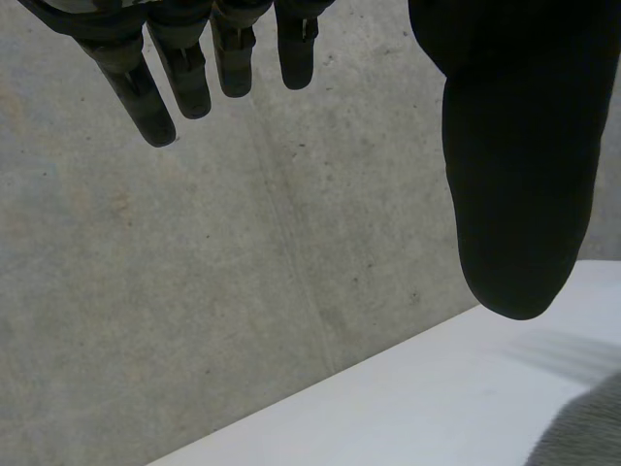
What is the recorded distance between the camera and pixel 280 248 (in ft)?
2.26

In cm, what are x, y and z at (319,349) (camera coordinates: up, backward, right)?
(-21.0, -70.8, 1.5)

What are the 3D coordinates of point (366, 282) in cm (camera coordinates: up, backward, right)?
(-8.9, -74.1, 10.7)

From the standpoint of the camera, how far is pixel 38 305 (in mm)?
566

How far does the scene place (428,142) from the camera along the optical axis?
2.609ft

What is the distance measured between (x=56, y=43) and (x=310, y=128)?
42.3 cm

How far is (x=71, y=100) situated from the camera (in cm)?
58.5

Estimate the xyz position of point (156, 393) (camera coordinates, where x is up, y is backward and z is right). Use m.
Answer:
(-0.257, -0.616, -0.252)

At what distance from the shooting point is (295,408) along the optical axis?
64.1cm

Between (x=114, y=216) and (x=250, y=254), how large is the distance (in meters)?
0.23

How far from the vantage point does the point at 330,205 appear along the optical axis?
2.365 ft

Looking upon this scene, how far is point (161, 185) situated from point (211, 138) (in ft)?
0.38

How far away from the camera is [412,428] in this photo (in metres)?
0.52

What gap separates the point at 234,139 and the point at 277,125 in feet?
0.28

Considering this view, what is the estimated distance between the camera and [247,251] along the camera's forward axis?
66.9 centimetres

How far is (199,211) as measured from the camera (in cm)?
64.4

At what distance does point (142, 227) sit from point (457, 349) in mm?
580

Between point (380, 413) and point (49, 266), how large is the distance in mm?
547

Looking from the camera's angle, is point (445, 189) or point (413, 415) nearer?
point (413, 415)

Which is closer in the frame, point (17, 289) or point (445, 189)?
point (17, 289)

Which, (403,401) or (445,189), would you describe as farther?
(445,189)
